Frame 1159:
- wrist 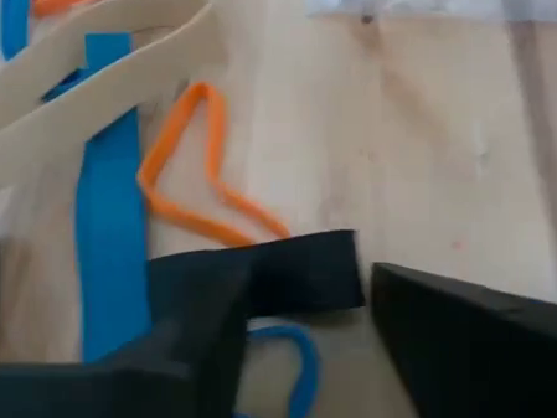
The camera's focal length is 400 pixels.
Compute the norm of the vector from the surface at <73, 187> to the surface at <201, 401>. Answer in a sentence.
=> A straight line from the surface at <73, 187> to the surface at <201, 401> would be 101 millimeters long.
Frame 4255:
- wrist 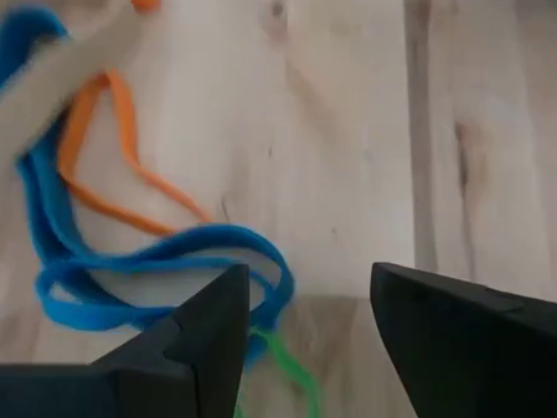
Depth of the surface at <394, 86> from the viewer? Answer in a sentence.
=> The surface at <394, 86> lies at roughly 151 millimeters from the camera.
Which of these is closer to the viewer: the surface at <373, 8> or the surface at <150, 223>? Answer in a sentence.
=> Of the surface at <150, 223> and the surface at <373, 8>, the one nearer the lens is the surface at <150, 223>.
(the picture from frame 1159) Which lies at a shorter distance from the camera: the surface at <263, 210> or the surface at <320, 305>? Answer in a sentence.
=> Of the surface at <263, 210> and the surface at <320, 305>, the camera is closer to the surface at <320, 305>.
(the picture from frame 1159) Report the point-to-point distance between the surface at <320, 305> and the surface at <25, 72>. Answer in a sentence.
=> The actual distance between the surface at <320, 305> and the surface at <25, 72> is close to 133 millimeters.
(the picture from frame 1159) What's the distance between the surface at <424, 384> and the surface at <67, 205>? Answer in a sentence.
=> The distance from the surface at <424, 384> to the surface at <67, 205> is 119 millimeters.
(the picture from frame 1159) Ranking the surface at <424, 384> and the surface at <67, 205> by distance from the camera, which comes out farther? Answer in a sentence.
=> For the surface at <424, 384> versus the surface at <67, 205>, the deeper object is the surface at <67, 205>.
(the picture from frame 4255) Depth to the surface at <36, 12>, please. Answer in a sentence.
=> The camera sees the surface at <36, 12> at a depth of 142 millimeters.
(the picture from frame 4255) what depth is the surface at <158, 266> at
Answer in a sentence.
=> The surface at <158, 266> lies at roughly 122 millimeters from the camera.
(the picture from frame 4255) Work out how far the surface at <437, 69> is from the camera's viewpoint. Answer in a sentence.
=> The z-distance from the camera to the surface at <437, 69> is 153 millimeters.
